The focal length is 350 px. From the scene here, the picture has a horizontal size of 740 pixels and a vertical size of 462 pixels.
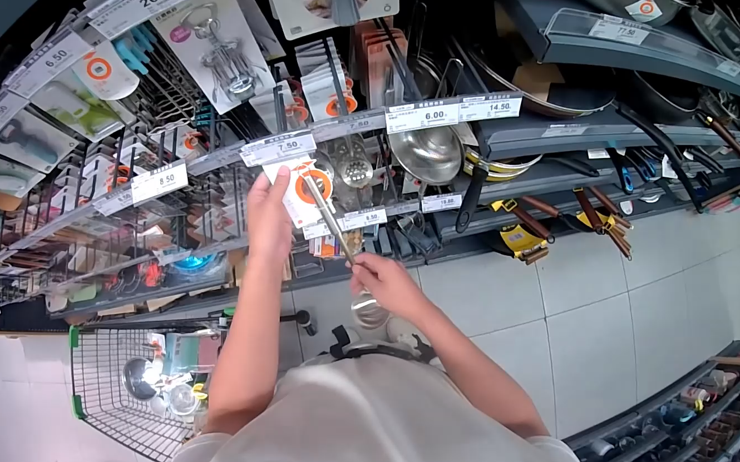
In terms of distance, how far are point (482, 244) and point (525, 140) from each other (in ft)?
3.001

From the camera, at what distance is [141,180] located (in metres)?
0.413

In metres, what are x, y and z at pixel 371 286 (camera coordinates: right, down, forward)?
(0.002, 0.086, 0.526)

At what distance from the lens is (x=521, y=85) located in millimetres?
539

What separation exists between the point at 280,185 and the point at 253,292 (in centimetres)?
15.5

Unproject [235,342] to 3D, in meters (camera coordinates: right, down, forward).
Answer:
(-0.180, 0.149, 0.421)

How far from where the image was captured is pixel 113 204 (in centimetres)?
43.4

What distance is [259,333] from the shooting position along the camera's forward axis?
42.8 cm

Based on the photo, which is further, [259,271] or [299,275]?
[299,275]

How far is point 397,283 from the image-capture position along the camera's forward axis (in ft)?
1.619

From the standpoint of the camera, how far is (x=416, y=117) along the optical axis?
43.8 cm

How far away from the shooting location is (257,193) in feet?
1.556

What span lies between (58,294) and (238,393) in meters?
1.646

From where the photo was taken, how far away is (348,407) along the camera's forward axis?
33.4cm

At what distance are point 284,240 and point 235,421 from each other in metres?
0.260

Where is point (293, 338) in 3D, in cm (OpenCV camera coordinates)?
(-35.5, 50.2, 152.5)

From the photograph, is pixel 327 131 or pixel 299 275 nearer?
pixel 327 131

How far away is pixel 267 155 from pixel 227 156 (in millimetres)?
57

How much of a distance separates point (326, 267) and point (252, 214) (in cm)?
100.5

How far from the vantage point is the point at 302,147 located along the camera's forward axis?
1.467 ft
